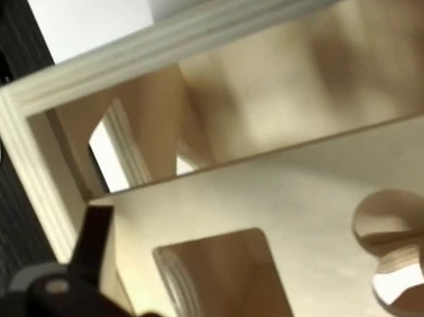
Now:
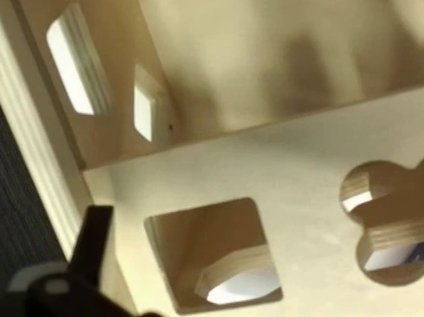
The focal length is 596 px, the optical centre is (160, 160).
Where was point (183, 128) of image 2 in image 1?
hidden
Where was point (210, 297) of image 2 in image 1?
out of view
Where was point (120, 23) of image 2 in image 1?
[162, 102]
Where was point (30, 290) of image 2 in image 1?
on the gripper
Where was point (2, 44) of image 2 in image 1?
[43, 173]
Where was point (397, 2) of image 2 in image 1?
out of view
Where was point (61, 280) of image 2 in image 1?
on the gripper
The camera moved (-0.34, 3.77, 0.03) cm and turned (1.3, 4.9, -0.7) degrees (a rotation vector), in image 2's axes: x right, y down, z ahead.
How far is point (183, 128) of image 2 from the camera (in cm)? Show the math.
Same point in image 1: hidden, so can't triangulate
Estimated depth ~ 28.8 cm
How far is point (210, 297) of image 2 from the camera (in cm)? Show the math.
Same point in image 1: out of view, so can't triangulate
Estimated depth ~ 19.3 cm
